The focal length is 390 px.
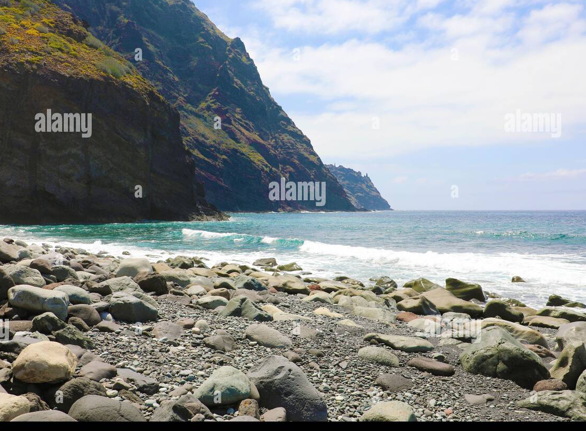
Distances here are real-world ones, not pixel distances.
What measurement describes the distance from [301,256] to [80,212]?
34.3 m

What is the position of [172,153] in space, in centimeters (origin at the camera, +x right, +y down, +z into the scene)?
(-1906, -982, 6189)

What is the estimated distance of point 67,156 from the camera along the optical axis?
4542 centimetres

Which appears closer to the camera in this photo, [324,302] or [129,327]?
[129,327]

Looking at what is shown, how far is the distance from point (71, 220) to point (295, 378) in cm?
4856

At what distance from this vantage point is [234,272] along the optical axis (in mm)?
15472

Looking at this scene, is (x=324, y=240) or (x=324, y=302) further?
(x=324, y=240)

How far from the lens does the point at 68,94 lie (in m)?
46.5

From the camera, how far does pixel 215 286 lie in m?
10.7

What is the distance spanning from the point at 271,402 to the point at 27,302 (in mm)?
3879

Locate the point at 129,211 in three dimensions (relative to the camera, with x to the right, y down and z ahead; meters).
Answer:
(-21.44, -0.58, 51.67)

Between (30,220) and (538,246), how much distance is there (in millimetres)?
48971

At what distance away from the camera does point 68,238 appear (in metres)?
28.0

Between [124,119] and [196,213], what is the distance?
18139mm

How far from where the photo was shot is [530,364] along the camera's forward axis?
572 centimetres

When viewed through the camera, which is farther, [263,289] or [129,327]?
[263,289]

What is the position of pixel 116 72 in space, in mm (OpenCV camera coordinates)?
(-24832, -20002, 55289)

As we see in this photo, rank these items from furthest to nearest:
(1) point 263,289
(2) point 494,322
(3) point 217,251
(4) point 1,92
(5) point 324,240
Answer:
(4) point 1,92, (5) point 324,240, (3) point 217,251, (1) point 263,289, (2) point 494,322

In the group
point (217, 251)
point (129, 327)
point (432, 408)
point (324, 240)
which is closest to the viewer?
point (432, 408)

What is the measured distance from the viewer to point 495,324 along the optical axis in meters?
9.32

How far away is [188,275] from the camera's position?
39.2 feet

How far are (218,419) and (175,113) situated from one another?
226 ft

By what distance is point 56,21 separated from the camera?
182 ft
